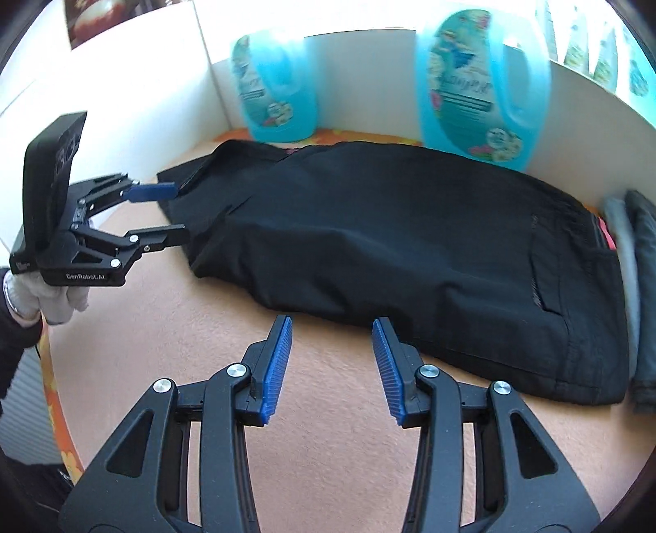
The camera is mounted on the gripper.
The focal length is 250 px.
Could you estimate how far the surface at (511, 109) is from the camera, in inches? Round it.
8in

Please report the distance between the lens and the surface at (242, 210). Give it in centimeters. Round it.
24cm

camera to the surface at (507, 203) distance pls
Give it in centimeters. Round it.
20cm

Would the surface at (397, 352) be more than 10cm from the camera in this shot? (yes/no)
No

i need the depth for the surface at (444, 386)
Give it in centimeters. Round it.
6cm

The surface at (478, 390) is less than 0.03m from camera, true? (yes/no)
No

